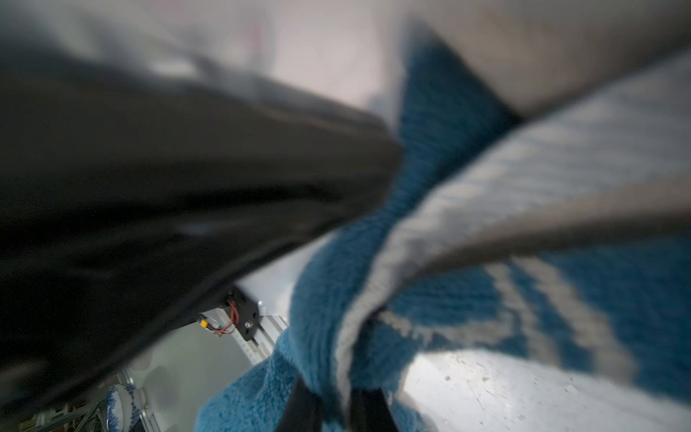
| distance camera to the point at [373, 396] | 7 cm |
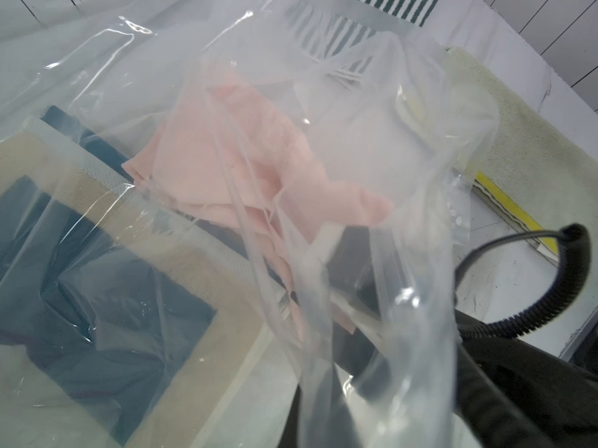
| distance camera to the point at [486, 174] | 34 cm |
